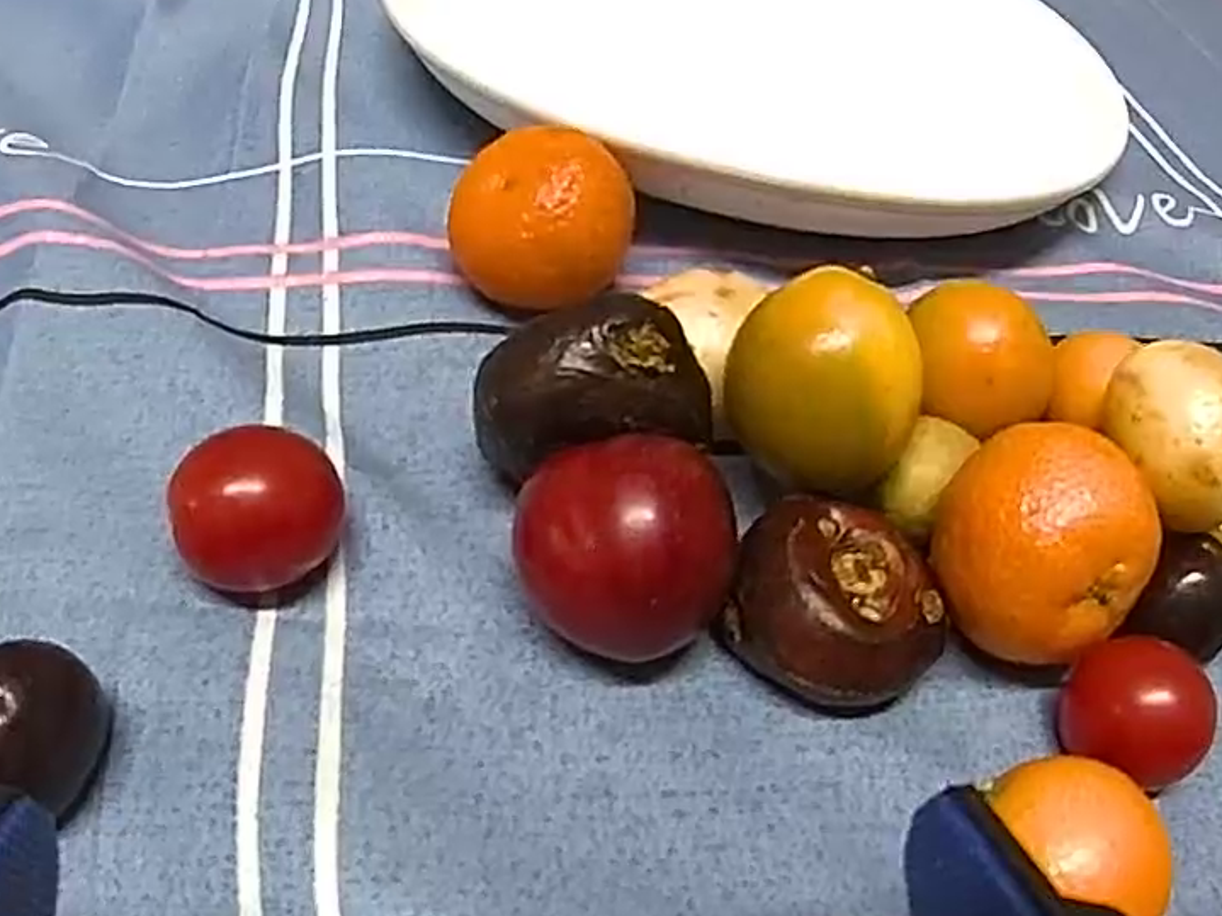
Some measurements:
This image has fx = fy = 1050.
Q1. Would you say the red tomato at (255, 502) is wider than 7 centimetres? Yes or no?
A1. no

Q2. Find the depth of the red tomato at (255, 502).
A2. approximately 18.3 centimetres

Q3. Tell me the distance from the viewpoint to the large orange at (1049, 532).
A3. approximately 16.1 centimetres

